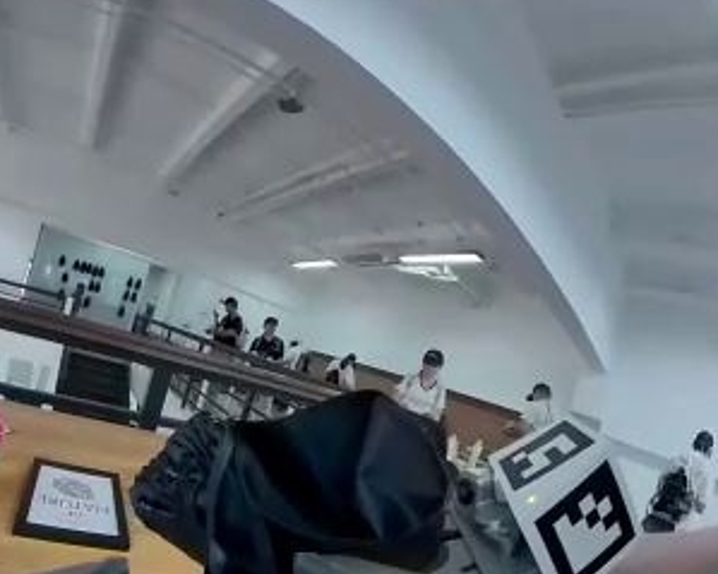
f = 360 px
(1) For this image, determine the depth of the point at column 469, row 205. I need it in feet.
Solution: 6.8 feet
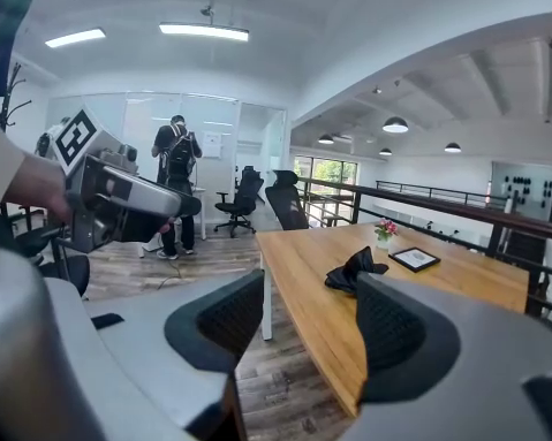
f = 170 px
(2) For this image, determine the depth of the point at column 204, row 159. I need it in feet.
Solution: 9.9 feet
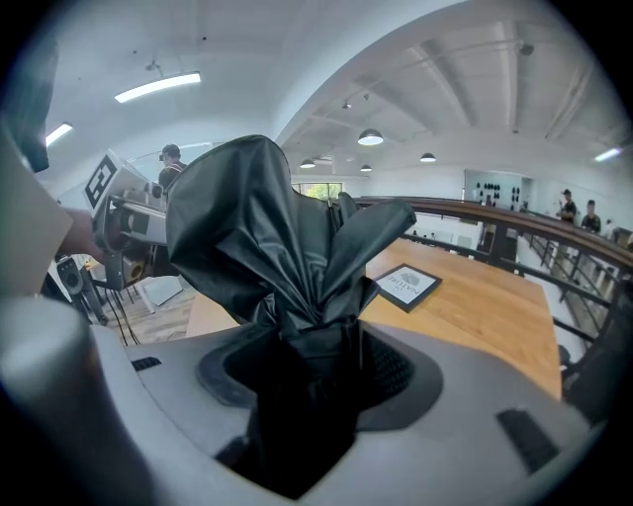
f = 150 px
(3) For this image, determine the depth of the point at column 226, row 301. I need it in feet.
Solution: 0.3 feet
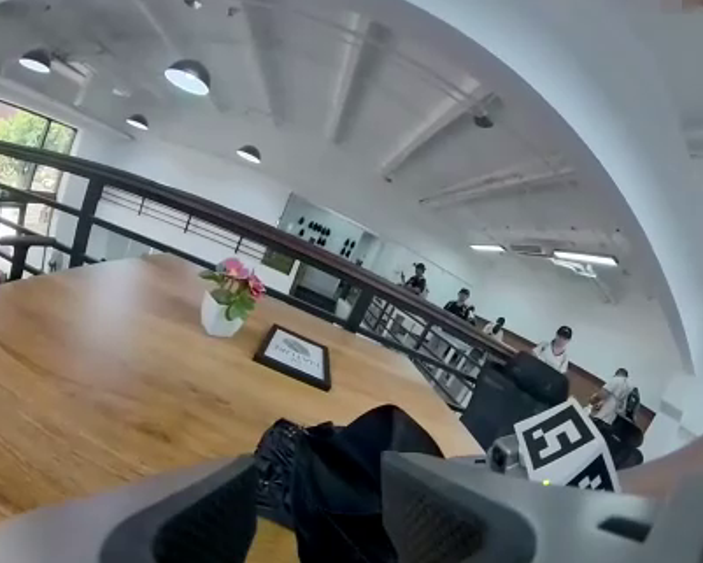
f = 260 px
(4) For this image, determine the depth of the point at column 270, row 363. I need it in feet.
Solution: 1.4 feet
